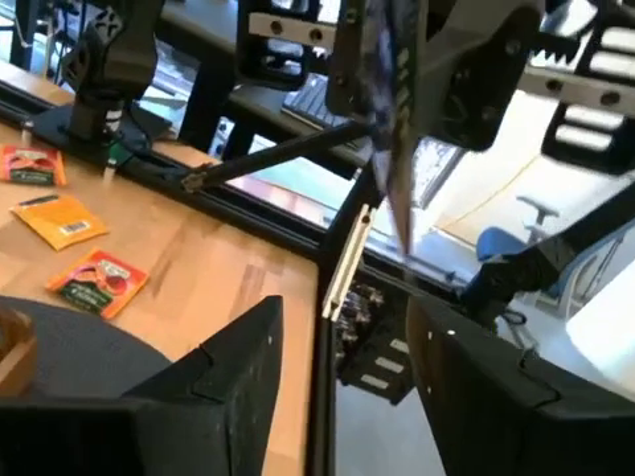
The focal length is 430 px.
From where this photo was taken, how far away is the surface at (266, 328)? Round it. Say it as you would aloud.
=> eight centimetres
Of the surface at (627, 139) and the surface at (548, 286), which is a longer way from the camera?
=> the surface at (548, 286)
Need depth of the surface at (507, 169) from the camera. Round it. Say it as you would aloud.
=> three hundred five centimetres
Could you estimate how far the surface at (113, 106) is from the camera? Round it. Say it as you would aloud.
=> fifty-three centimetres
How far away does the surface at (634, 317) sit from the point where this was shot? Round it. Say it as you would aloud.
=> two hundred eighty-three centimetres
Less than 40 centimetres between the lens and the surface at (562, 136)?
=> yes
The surface at (507, 169) and the surface at (113, 106): distance? Round it. Say it as you would aloud.
=> two hundred ninety-eight centimetres
